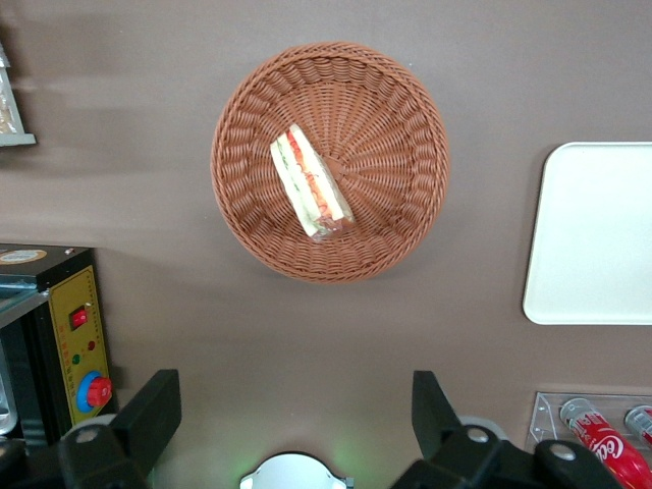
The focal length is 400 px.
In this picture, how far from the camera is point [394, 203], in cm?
Around 53.8 cm.

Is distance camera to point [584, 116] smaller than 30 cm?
No.

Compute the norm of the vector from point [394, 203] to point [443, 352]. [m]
Roughly 0.257 m in a straight line.

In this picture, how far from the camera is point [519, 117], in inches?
20.2 in from the camera.

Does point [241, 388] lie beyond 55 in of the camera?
No.

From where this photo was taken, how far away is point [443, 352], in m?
0.620 m from the camera.

